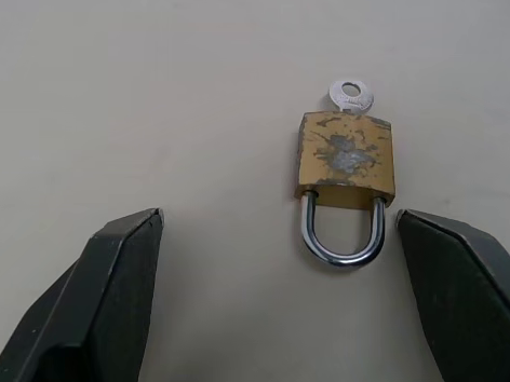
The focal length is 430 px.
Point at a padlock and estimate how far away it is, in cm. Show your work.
Location: (346, 145)
Opposite edges: (298, 173), (392, 173)
Size in pixels = 392 - 298 = 94 px
Actual size ≈ 2.2 cm
Depth = focal length × actual size / size in pixels = 430 × 2.2 / 94 = 10.1 cm
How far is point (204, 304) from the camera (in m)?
0.092
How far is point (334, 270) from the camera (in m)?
0.095
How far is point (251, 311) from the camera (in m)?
0.091
